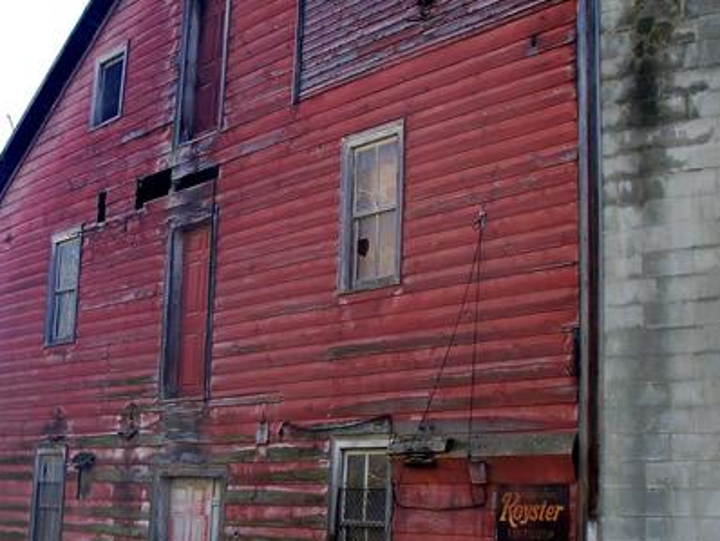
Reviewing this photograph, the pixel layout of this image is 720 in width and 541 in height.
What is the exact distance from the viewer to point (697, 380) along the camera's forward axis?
952 cm

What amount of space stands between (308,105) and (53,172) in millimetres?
7288

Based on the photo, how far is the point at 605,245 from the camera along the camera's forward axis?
33.6 ft

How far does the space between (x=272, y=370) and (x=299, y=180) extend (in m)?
2.26

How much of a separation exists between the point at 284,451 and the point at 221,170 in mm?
4043

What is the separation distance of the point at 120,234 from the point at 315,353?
547cm

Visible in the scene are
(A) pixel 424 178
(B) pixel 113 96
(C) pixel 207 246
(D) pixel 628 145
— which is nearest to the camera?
(D) pixel 628 145

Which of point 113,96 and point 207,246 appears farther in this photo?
point 113,96

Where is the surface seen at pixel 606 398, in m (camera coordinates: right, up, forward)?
(2.06, -1.07, 9.97)

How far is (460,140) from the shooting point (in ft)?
39.1

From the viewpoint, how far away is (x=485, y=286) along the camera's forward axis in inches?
444

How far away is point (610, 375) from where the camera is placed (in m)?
9.99

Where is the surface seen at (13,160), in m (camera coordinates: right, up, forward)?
(-6.20, 1.97, 20.91)

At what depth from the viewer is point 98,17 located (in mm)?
19262

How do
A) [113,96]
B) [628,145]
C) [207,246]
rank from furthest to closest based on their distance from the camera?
[113,96] > [207,246] > [628,145]

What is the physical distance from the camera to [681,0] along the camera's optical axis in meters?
10.2

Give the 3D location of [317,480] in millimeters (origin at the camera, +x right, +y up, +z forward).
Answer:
(-468, -2300, 12949)

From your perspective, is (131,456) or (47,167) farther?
(47,167)

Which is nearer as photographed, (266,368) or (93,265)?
(266,368)

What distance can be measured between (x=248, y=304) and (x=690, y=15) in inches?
257

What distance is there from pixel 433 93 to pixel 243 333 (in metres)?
4.03

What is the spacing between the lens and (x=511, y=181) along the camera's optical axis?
11.2m

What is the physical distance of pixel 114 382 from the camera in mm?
17017
